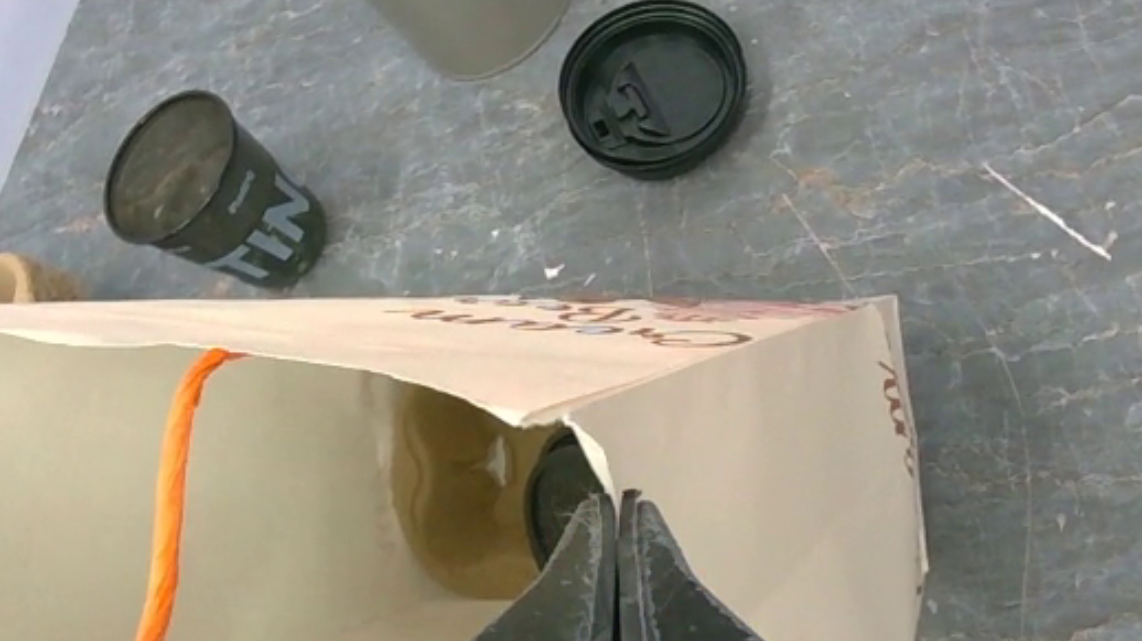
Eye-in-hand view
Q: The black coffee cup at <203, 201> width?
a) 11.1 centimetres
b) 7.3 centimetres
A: b) 7.3 centimetres
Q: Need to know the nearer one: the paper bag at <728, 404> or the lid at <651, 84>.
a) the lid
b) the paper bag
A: b) the paper bag
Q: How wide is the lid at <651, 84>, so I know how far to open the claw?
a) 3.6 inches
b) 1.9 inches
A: a) 3.6 inches
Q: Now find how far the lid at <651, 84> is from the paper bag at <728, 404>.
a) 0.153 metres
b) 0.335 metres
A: b) 0.335 metres
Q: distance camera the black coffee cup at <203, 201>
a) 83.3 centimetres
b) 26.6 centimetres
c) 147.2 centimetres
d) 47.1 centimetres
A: d) 47.1 centimetres
